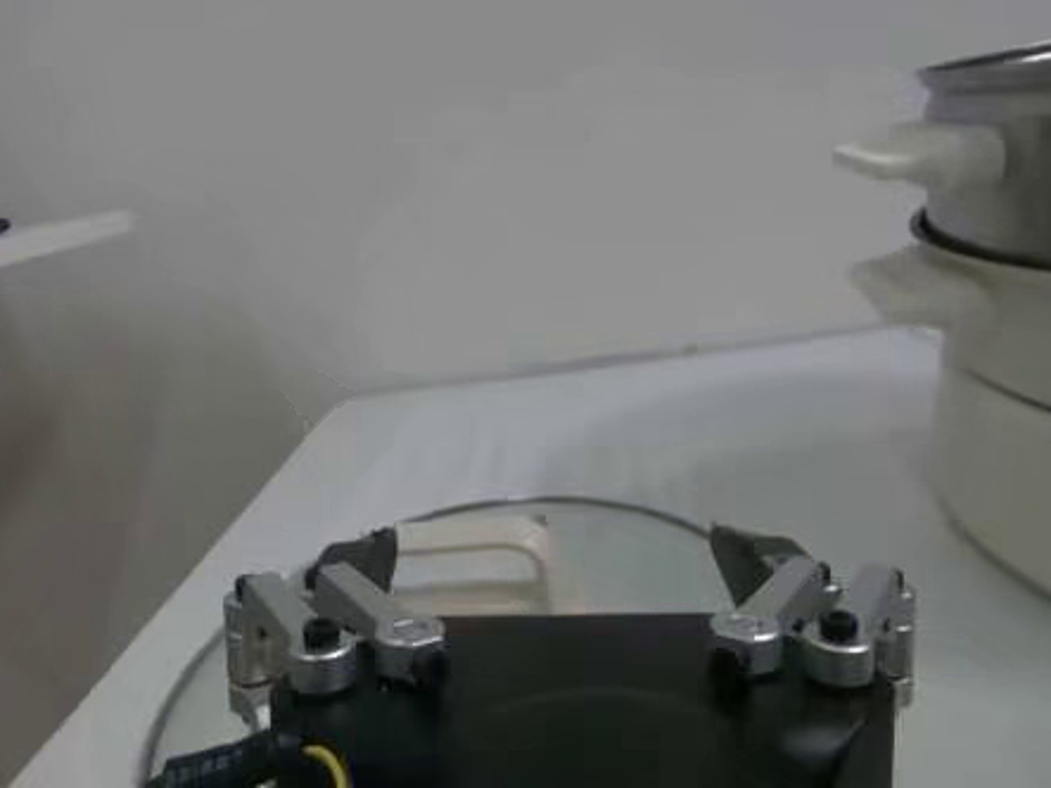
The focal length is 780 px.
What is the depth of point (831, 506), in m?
0.430
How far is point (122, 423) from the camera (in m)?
0.784
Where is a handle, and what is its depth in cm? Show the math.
Pixel: (938, 155)
Opposite edges: (833, 155), (1004, 155)
Size in pixels = 1004 - 833 = 171 px
Actual size ≈ 6.9 cm
Depth = focal length * actual size / size in pixels = 780 * 6.9 / 171 = 31.5 cm
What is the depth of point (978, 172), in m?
0.287
